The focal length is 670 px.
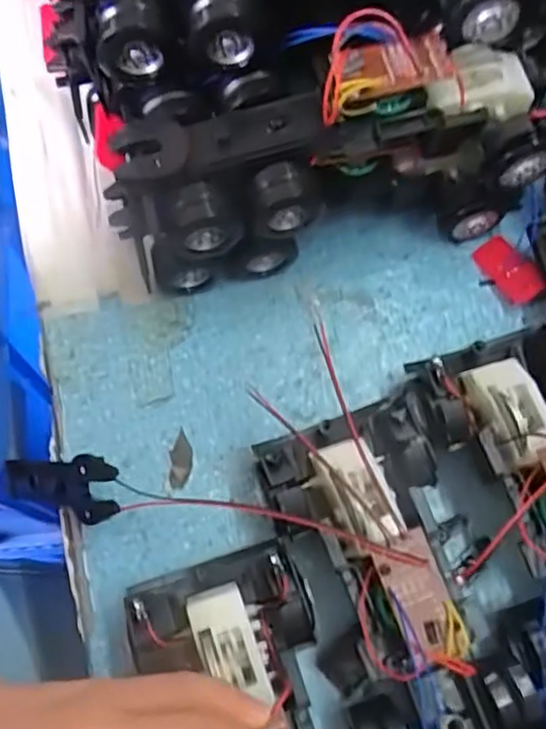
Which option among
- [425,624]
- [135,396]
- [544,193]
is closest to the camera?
[425,624]

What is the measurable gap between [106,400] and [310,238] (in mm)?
136

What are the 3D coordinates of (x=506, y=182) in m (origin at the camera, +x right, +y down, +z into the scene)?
(0.105, -0.081, 0.311)

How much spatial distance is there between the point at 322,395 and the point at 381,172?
109 millimetres

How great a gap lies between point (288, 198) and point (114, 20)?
97 millimetres

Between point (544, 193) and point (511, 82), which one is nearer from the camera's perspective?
point (511, 82)

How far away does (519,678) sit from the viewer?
0.26 meters

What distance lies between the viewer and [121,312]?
1.090 feet

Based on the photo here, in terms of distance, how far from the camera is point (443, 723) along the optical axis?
251mm

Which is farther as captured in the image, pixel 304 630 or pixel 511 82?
pixel 511 82

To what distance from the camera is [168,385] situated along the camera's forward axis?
12.64 inches

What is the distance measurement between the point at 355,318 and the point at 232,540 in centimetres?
12.7

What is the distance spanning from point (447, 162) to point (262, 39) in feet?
0.36

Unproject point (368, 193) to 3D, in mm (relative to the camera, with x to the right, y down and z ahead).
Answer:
(46, -83, 333)

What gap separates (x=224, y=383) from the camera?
32.2 centimetres

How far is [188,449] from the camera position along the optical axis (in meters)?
0.31

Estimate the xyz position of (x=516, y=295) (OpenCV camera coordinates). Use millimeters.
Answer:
(124, -34, 348)

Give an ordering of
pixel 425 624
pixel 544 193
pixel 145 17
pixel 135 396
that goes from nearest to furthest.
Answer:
pixel 425 624, pixel 145 17, pixel 135 396, pixel 544 193

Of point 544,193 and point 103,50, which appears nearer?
point 103,50

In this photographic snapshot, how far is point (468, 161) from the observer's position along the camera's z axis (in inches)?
13.46

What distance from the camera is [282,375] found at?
32.7 centimetres

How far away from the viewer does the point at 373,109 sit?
285 mm

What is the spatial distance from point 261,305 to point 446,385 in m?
0.10
